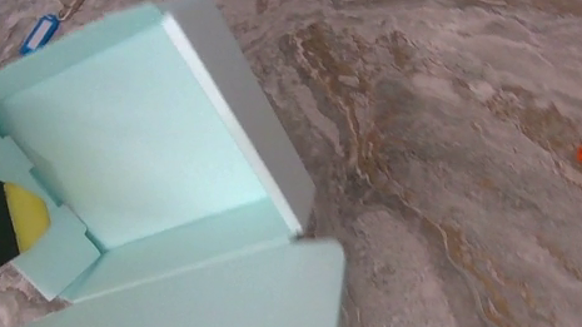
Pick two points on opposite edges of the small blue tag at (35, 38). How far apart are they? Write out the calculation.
Physical span: about 4.8 cm
Edge pixels: (22, 54), (57, 15)
Span in the image = sqrt((57 - 22)^2 + (54 - 15)^2) = 52 px
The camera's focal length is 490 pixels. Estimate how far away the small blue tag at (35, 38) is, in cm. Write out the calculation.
Distance from the camera = focal length * physical span / span in the image = 490 * 4.8 / 52 = 45.2 cm
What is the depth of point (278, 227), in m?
0.225
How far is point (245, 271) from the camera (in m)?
0.211
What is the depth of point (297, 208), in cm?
21.5
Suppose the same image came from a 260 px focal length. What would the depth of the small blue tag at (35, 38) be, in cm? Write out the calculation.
Distance from the camera = focal length * physical span / span in the image = 260 * 4.8 / 52 = 24.0 cm
